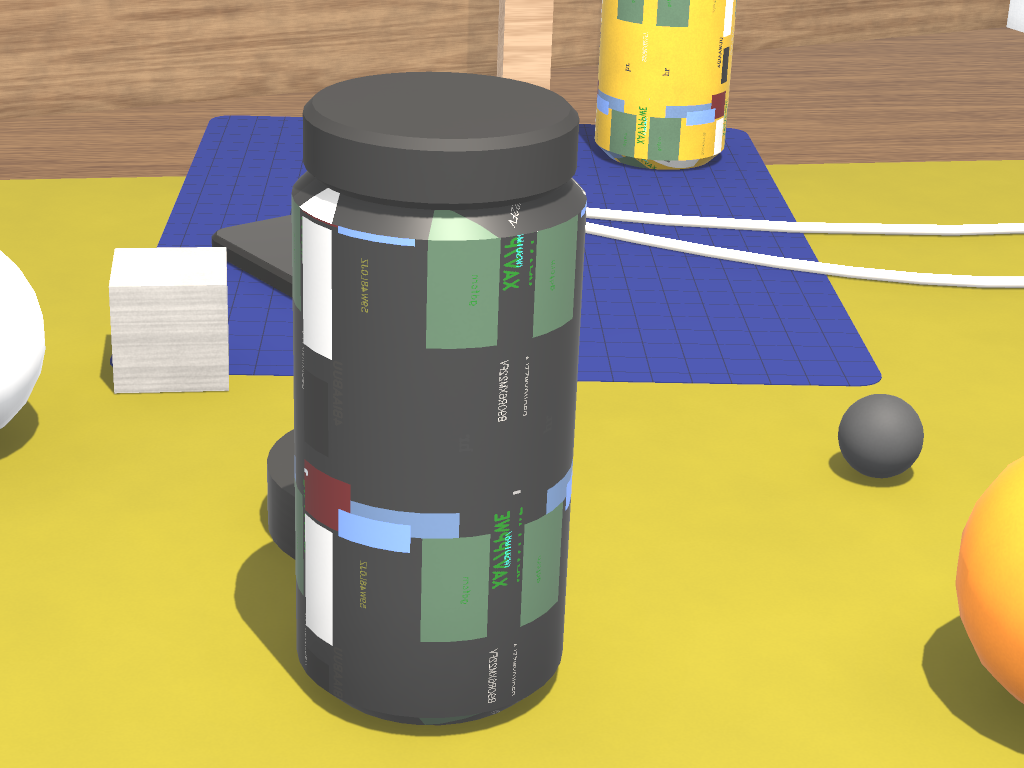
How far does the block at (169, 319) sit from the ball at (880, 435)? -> Estimated: 0.22 meters.
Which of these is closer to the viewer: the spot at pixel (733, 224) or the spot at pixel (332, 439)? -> Looks like the spot at pixel (332, 439).
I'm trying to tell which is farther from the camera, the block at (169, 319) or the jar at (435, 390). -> Probably the block.
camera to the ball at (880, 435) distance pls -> Close to 0.55 meters.
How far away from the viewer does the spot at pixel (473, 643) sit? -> Its depth is about 0.42 meters.
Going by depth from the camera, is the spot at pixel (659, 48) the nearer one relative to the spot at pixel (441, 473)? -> no
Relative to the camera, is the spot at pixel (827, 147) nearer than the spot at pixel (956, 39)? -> yes
